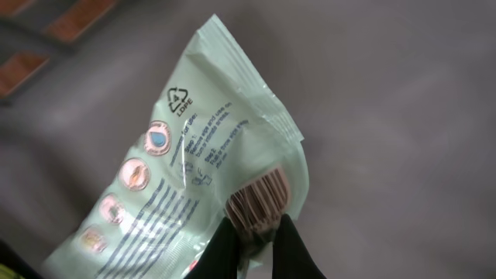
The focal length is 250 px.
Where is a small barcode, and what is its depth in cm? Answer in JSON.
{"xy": [257, 204], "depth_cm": 8.9}
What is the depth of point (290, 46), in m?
0.110
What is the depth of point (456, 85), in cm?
11.1
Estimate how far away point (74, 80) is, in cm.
11.1
